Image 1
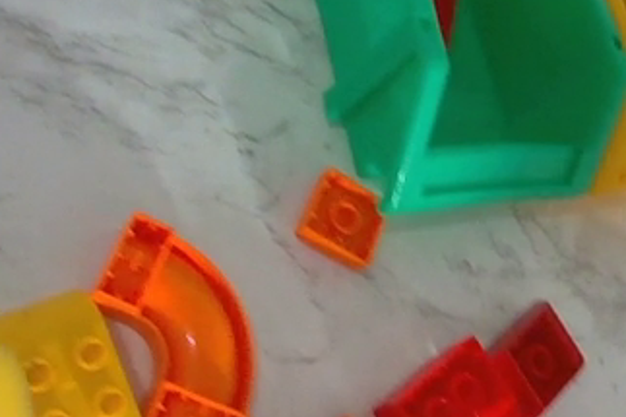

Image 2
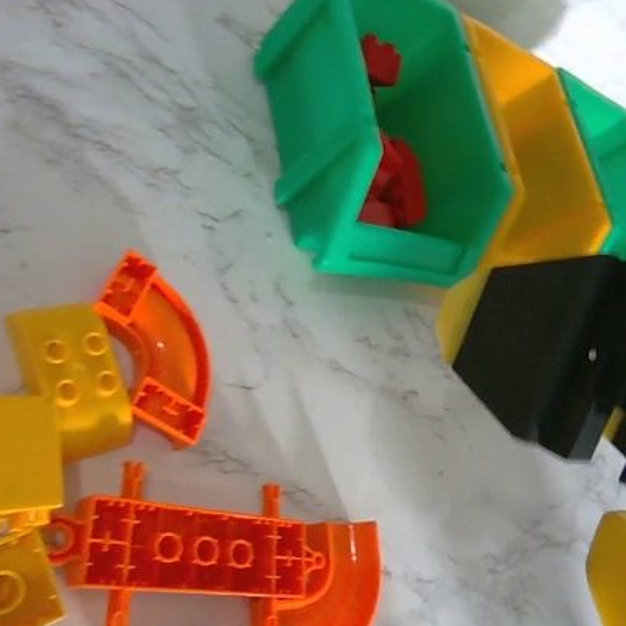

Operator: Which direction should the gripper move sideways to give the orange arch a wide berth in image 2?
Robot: right
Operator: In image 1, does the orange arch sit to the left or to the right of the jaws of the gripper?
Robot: left
